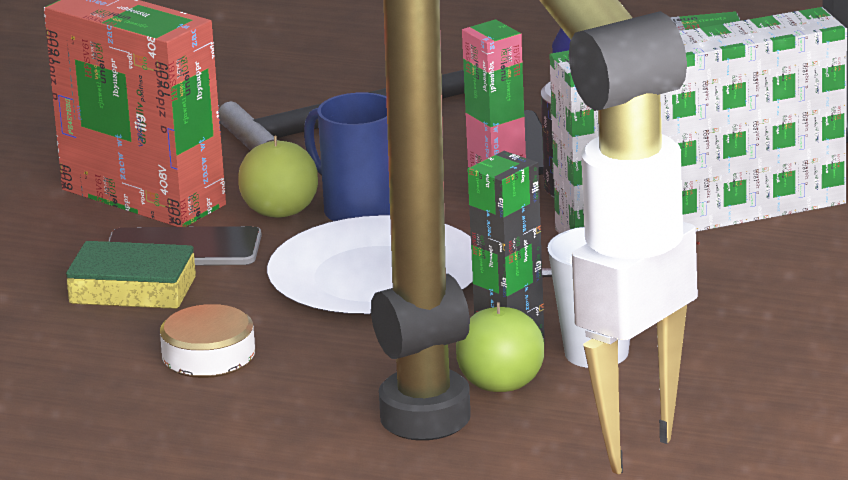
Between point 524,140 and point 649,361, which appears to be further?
point 524,140

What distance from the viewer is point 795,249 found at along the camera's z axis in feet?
11.188

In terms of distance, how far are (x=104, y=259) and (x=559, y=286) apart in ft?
1.528

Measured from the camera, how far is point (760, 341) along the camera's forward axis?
127.86 inches

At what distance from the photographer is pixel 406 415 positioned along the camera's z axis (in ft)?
10.174

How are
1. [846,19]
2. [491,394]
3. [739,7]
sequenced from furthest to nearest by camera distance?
[739,7], [846,19], [491,394]

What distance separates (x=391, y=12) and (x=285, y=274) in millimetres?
506

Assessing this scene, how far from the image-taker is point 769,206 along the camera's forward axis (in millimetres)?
3467

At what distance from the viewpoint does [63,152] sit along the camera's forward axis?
11.749 ft

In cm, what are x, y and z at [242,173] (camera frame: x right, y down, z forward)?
(-17.7, -6.5, 350.0)

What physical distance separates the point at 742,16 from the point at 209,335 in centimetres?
93.9

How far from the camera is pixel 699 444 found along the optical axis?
3085mm

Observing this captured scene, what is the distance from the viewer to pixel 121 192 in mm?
3548

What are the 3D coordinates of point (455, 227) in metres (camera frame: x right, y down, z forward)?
(0.031, -0.012, 3.487)

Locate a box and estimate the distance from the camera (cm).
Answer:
(506, 235), 317.5 cm

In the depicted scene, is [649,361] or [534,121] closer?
[649,361]

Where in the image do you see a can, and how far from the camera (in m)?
(207,341), 3.222 m

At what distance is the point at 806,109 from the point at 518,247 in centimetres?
39.5

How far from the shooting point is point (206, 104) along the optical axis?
137.52 inches
